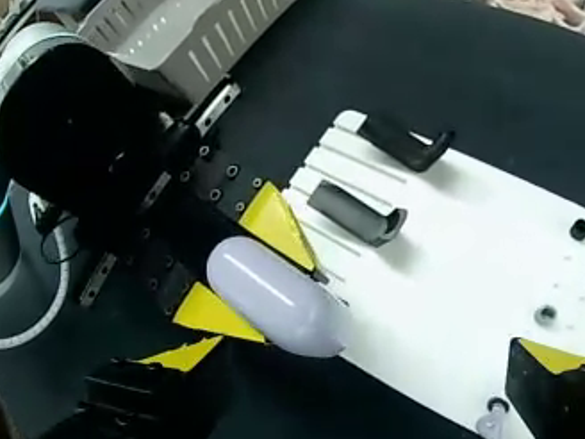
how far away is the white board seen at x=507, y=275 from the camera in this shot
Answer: Estimated at 19.8 cm.
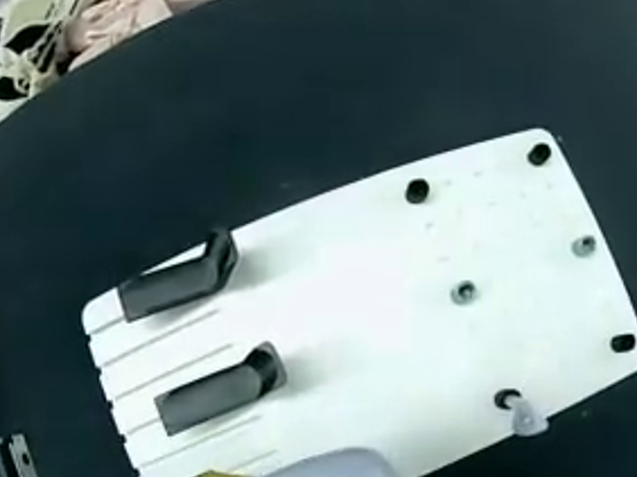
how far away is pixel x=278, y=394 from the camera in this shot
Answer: Estimated at 23.2 cm.
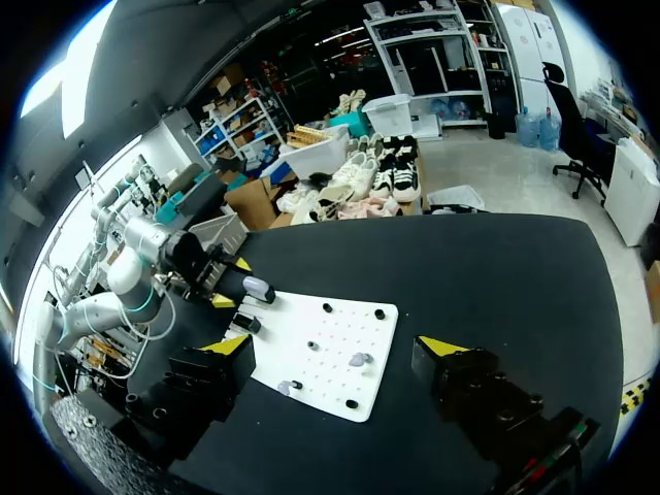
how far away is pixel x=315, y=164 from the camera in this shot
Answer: Estimated at 121.7 cm.
